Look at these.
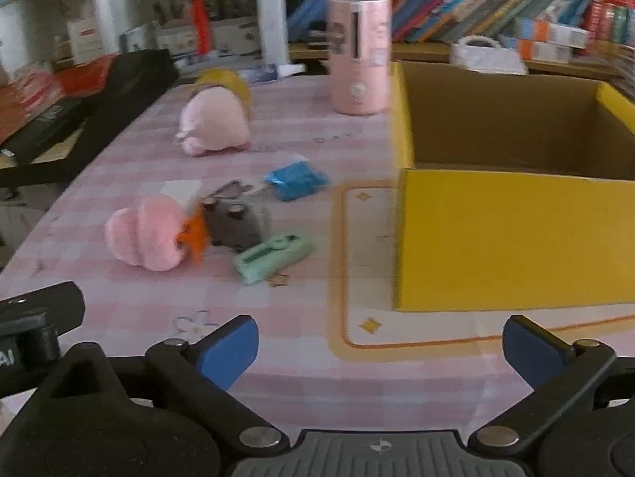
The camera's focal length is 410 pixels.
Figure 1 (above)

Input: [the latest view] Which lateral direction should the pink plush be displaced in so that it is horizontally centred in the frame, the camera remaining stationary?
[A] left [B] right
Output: [B] right
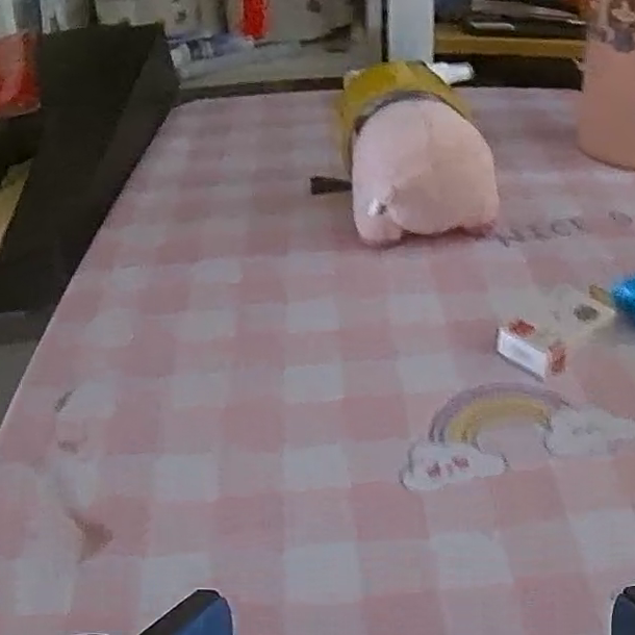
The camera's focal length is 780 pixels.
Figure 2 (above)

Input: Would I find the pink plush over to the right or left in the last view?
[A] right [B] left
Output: [A] right
